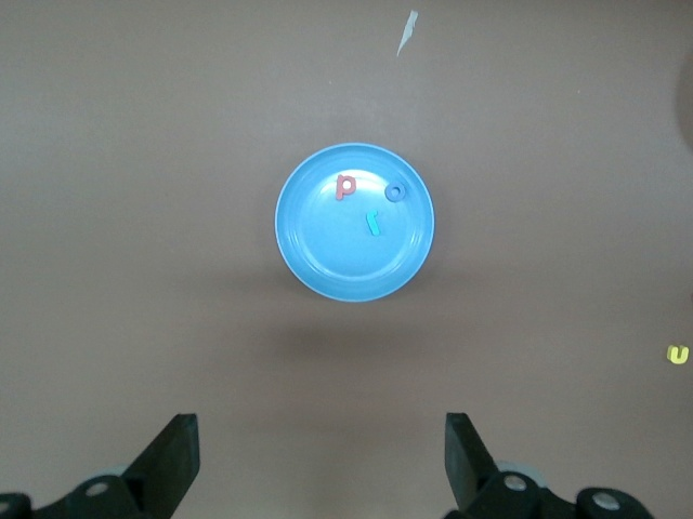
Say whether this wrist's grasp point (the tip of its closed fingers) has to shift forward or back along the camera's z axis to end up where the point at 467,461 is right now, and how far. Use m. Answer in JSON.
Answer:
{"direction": "back", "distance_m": 0.044}

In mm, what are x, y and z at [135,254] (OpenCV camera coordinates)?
(-285, -13, 556)

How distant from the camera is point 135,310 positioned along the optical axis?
0.570m

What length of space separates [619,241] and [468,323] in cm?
22.6

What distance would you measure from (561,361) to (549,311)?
0.247ft

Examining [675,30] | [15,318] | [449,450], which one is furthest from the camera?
[15,318]

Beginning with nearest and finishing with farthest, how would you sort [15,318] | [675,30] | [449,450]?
[449,450]
[675,30]
[15,318]

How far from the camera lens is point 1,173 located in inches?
21.22

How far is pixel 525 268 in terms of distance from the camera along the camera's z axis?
55.7 centimetres

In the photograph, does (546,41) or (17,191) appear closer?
(546,41)

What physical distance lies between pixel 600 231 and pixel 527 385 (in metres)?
0.231

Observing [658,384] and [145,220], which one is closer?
[145,220]

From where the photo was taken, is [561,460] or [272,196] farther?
[561,460]

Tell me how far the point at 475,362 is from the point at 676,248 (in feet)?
0.999

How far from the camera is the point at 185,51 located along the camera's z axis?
0.514m

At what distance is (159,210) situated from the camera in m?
0.546

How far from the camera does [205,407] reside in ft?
1.948

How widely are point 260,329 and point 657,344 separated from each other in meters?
0.549

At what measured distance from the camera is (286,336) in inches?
22.64

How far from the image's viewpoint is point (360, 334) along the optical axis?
57.4 centimetres

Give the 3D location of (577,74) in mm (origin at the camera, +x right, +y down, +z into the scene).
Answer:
(282, -236, 516)

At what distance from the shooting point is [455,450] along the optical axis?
135mm

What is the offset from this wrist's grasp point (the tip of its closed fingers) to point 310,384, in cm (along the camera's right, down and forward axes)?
(-4.5, 10.6, 42.2)

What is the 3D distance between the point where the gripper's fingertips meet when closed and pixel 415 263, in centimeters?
38.9

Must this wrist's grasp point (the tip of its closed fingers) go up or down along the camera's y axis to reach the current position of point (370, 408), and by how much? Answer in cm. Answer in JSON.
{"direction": "down", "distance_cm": 14.2}

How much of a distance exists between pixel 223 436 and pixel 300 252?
0.964ft

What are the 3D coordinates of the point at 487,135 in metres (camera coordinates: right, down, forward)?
(0.174, -0.163, 0.529)
